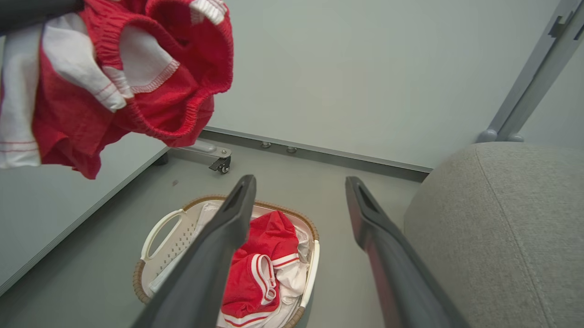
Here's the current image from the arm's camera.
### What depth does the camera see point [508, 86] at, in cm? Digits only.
49.7

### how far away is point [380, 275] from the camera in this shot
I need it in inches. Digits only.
2.8

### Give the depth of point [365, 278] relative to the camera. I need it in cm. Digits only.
50.6

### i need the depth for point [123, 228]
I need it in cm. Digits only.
60.4

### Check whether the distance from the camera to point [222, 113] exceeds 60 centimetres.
Yes.

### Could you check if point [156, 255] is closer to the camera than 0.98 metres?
Yes.

